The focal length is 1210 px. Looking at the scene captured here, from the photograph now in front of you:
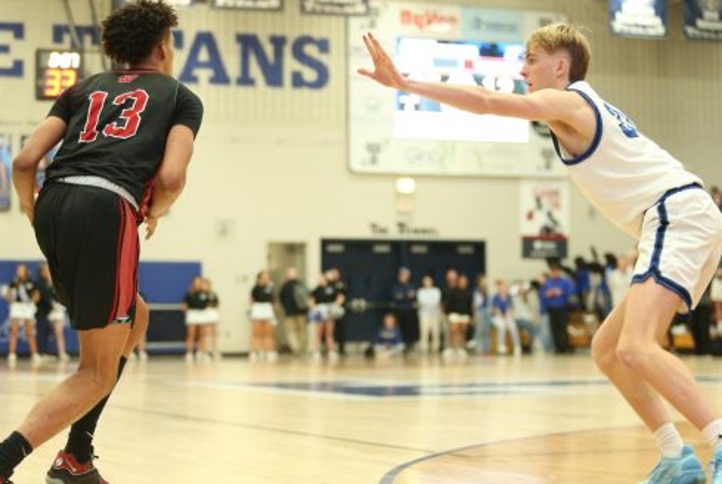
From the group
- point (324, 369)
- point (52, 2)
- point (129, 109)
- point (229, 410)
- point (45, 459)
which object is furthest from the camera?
point (52, 2)

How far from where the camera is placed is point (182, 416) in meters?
9.11

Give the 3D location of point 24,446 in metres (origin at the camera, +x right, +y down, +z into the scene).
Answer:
(-1.21, 0.73, 4.33)

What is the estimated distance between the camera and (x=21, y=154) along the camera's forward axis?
171 inches

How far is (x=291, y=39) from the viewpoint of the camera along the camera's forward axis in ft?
86.9

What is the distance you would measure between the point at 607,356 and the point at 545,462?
1.22 meters

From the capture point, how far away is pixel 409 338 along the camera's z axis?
88.7ft

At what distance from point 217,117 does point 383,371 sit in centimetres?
1006

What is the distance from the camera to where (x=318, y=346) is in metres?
25.3

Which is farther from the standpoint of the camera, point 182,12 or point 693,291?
point 182,12

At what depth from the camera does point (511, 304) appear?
87.9 ft

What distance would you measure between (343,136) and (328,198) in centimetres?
141

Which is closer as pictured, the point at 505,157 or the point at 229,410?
the point at 229,410

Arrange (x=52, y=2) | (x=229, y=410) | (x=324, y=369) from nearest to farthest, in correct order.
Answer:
(x=229, y=410), (x=324, y=369), (x=52, y=2)

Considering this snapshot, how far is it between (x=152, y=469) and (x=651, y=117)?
81.0ft

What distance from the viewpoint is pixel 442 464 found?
6.01 meters

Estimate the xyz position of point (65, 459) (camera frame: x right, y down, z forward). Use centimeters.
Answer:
(-118, 87, 483)

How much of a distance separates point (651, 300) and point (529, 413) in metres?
4.73

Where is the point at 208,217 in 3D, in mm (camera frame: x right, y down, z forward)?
(-3271, -524, 26091)

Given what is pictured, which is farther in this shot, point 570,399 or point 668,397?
point 570,399

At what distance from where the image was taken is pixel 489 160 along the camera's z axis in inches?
1097

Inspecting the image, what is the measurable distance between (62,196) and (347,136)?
22676 mm

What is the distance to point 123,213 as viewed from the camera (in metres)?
4.37
